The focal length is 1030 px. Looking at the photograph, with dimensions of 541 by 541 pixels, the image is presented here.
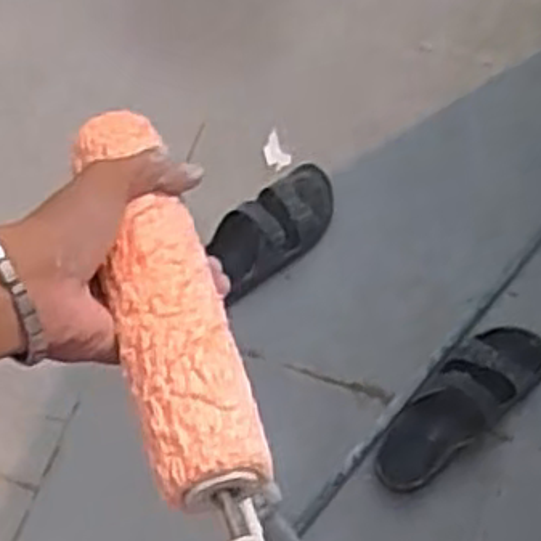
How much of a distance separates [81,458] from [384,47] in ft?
2.728

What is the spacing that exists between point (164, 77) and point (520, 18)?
59.9 centimetres

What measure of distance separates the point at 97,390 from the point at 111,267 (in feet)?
3.093

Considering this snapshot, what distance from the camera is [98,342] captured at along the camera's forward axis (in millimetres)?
507

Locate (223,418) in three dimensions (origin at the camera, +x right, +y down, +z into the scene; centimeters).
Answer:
(-2.2, 6.9, 47.9)

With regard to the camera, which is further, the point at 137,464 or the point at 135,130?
the point at 137,464

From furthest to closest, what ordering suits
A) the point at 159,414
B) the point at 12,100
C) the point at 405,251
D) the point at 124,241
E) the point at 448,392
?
1. the point at 12,100
2. the point at 405,251
3. the point at 448,392
4. the point at 124,241
5. the point at 159,414

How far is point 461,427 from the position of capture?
1376mm

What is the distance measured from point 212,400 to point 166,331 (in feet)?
0.143

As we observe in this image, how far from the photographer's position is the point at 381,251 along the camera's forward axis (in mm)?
1531

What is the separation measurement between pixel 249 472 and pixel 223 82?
1.291m

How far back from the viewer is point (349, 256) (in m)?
1.532

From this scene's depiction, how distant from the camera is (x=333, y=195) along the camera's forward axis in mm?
1557

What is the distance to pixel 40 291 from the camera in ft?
1.580

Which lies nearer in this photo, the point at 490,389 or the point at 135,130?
the point at 135,130

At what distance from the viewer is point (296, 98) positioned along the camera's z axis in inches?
66.11

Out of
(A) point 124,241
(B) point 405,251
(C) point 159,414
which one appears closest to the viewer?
(C) point 159,414

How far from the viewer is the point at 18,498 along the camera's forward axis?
1417mm

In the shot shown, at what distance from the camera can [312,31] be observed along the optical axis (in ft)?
5.738

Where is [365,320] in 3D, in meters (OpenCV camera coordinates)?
(0.137, 0.072, 1.487)

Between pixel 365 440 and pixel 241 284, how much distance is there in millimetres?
295

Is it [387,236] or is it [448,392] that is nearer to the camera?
[448,392]

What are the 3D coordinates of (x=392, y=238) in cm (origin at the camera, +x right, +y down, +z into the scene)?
(18.2, -4.8, 153.8)
